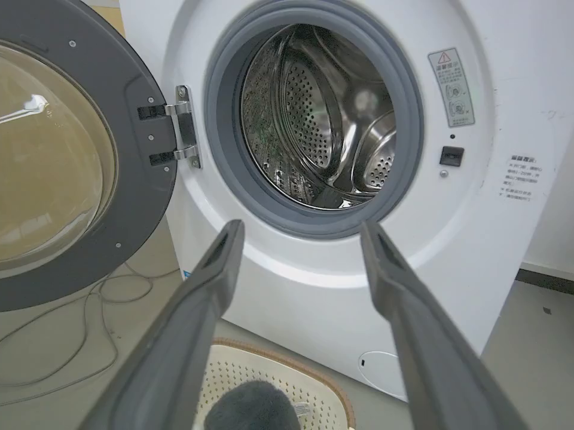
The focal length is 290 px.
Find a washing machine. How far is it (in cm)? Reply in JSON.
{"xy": [305, 117], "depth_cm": 79.1}
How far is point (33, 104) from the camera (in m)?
0.35
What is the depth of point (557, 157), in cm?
27.1
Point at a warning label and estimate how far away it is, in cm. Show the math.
Position in the image: (445, 60)
Endpoints: (442, 51), (464, 125)
Apparent span = sqrt((464 - 442)^2 + (125 - 51)^2) = 77 px
True span ≈ 7.8 cm
Depth = focal length * true span / apparent span = 290 * 7.8 / 77 = 29.4 cm
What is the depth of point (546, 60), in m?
0.24
